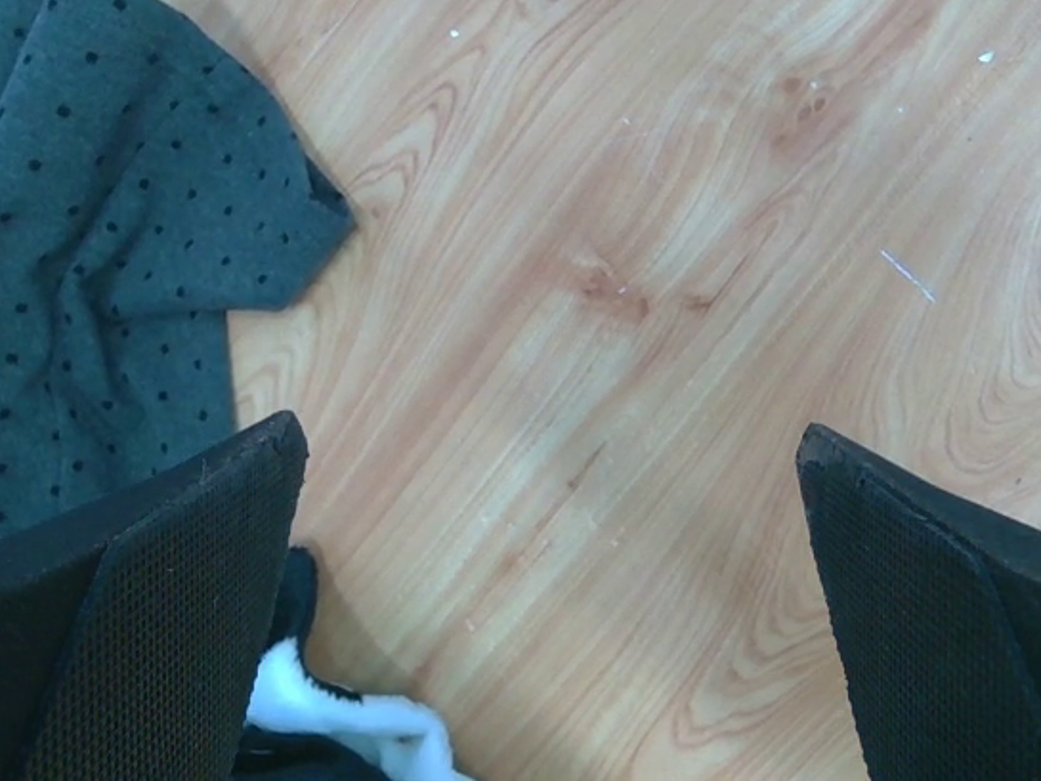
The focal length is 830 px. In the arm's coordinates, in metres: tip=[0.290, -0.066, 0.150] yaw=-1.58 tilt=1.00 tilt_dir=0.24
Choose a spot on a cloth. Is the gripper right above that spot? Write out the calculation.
Cloth: pixel (25, 184)
Spot straight below the gripper: (694, 422)
Error right in the image ≈ -0.227 m
Error up in the image ≈ 0.079 m
Image right, in the arm's axes = (cos(yaw), sin(yaw)) = (cos(-1.58), sin(-1.58)) = (-0.009, -1.000)
Image up, in the arm's axes = (-sin(yaw), cos(yaw)) = (1.000, -0.009)
Move = error right · image right + error up · image up = -0.227 · (-0.009, -1.000) + 0.079 · (1.000, -0.009) = (0.081, 0.226) m
New position = tip + move = (0.290, -0.066) + (0.081, 0.226) = (0.371, 0.160) m
Length of the move = √(0.081² + 0.226²) = 0.240 m
Lined up (within 0.02 m)? 0.240 ≥ 0.02, so no
